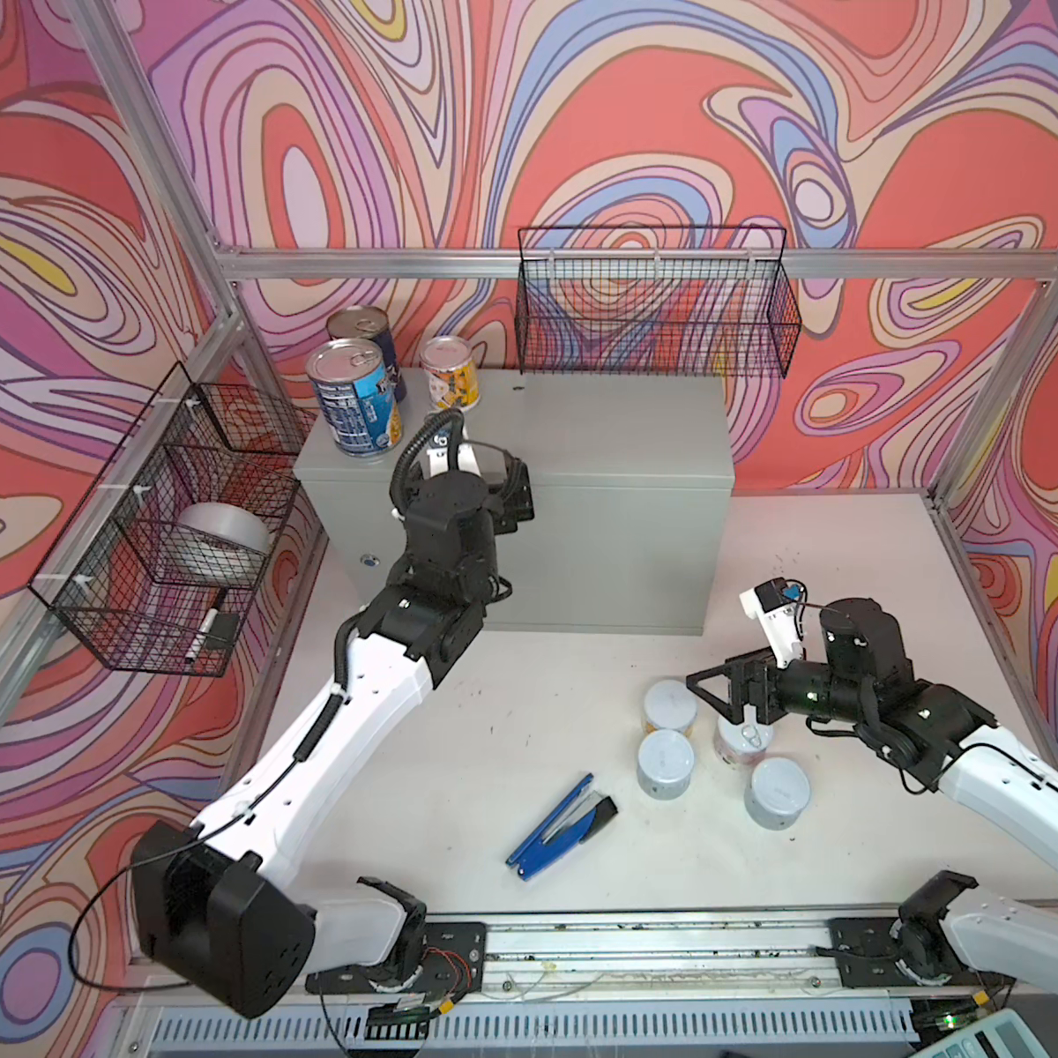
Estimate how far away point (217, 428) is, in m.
0.884
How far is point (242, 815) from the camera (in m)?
0.416
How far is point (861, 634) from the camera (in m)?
0.580
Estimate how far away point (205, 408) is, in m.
0.857
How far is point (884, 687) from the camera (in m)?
0.594
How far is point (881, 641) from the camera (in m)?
0.579
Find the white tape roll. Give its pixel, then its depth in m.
(219, 537), 0.729 m
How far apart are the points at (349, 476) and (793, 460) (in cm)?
81.3
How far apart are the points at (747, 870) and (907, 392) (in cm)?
83.5
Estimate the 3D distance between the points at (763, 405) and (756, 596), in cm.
56.0
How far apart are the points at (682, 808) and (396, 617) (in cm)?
51.6
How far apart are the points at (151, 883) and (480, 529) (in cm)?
32.1
